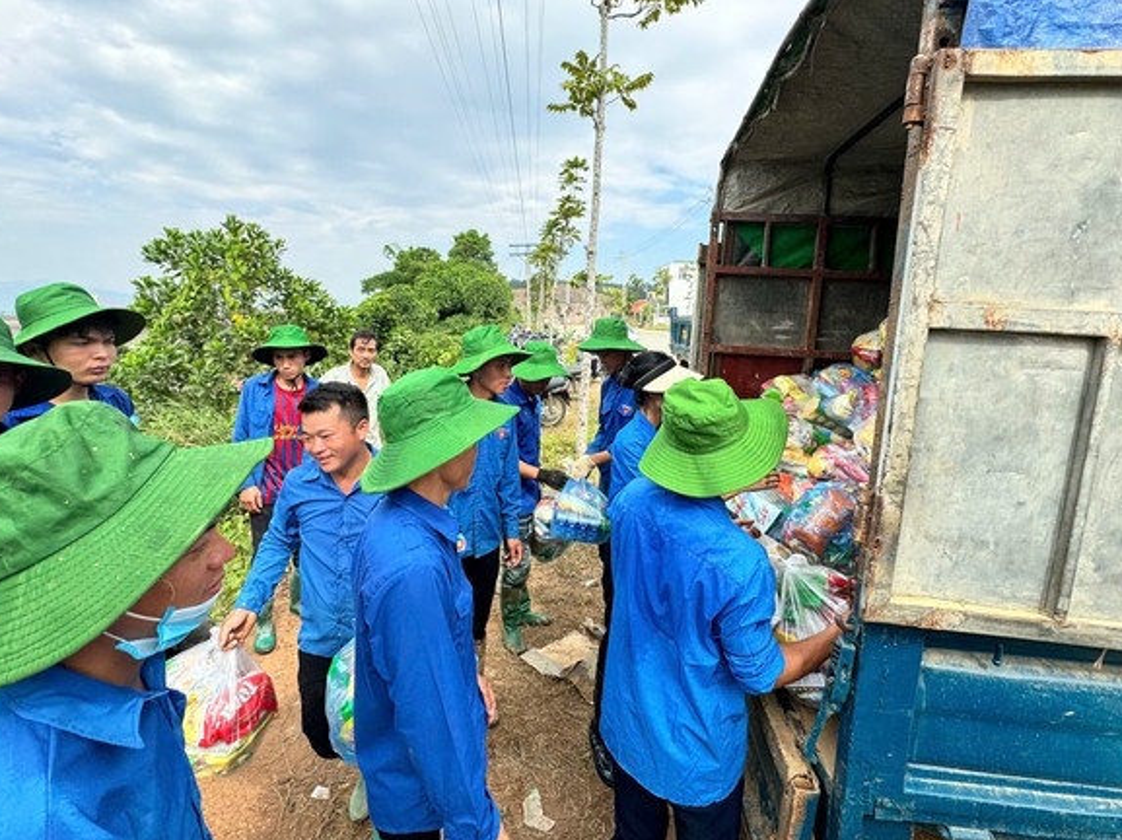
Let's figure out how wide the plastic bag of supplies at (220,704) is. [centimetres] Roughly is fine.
27 centimetres
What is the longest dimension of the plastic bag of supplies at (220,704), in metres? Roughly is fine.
0.43 metres
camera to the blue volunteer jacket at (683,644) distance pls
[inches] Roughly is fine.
54 inches
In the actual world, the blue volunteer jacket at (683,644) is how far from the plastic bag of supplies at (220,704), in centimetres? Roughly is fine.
156 centimetres
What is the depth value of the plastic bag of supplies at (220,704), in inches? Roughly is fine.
83 inches
